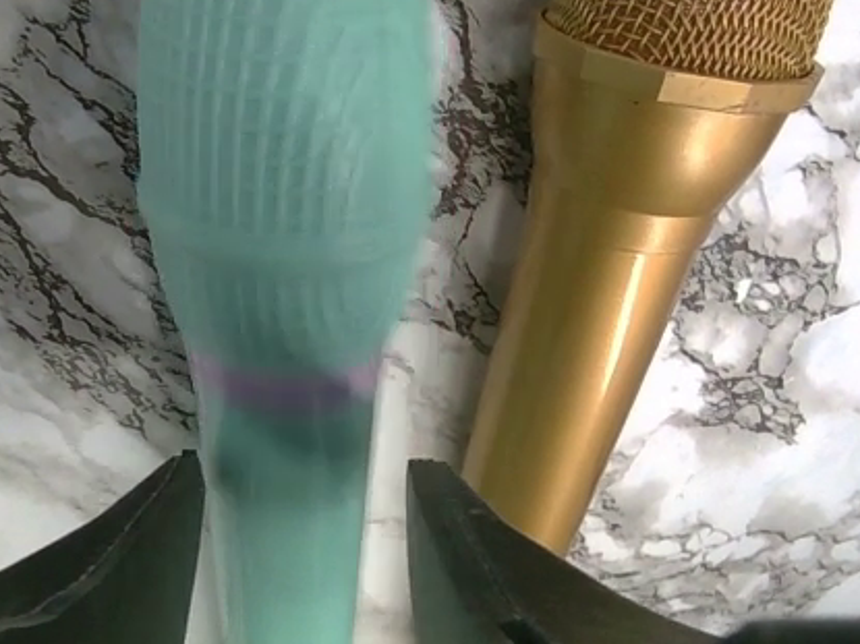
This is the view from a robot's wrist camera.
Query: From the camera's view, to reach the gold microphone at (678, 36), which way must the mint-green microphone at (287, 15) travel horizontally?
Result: right
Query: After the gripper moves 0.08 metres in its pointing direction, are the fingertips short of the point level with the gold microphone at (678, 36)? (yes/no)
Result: No
